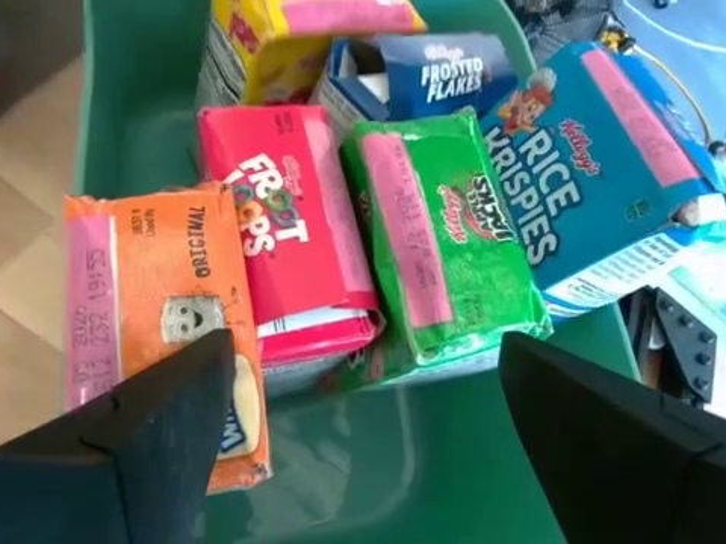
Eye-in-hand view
Q: Would cropping away the right half of this picture keep the part of the orange cereal box at pixel (158, 277) in view?
A: yes
Q: Relative to the orange cereal box at pixel (158, 277), is the camera's pointing error a leftward one?
A: no
